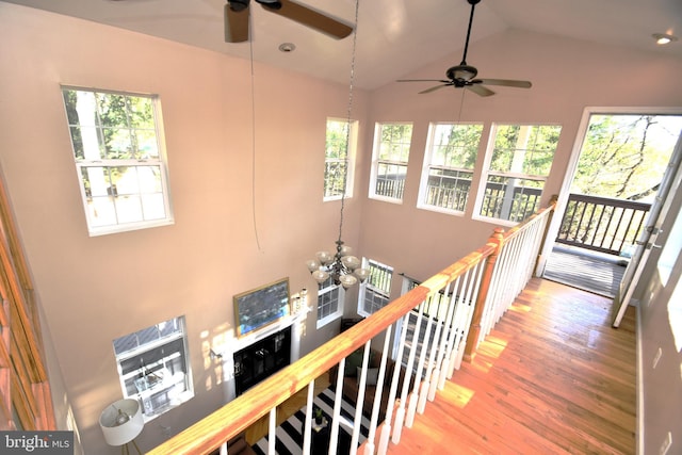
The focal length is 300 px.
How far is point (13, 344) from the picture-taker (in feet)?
4.50

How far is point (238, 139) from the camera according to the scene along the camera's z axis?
13.0ft

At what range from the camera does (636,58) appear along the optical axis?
3385 mm

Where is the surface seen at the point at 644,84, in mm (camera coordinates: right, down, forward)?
(3460, -1630, 3379)

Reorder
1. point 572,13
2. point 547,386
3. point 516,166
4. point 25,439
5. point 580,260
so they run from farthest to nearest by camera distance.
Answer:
point 580,260 > point 516,166 > point 572,13 > point 547,386 > point 25,439

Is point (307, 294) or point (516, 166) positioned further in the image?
point (307, 294)

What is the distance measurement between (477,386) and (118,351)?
399cm

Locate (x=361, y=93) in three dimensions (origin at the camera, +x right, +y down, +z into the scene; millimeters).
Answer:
(395, -2554, 5633)

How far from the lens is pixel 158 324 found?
381 centimetres

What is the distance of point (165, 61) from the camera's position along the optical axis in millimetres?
3180

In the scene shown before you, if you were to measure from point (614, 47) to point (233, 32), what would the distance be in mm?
4293

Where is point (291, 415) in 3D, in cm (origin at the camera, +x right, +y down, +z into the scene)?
(-84, 319, 504)

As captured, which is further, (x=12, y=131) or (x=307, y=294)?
(x=307, y=294)

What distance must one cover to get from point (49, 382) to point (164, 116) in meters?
2.60

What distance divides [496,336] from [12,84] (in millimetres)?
4637

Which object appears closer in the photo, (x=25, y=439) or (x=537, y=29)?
(x=25, y=439)

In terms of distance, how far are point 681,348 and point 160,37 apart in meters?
4.84

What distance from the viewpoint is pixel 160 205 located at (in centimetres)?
355

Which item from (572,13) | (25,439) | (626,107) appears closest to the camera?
(25,439)

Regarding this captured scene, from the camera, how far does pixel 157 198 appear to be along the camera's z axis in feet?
11.5

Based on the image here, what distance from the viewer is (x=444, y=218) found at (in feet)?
17.4

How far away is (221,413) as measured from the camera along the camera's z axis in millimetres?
689

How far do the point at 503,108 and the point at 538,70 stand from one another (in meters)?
0.59
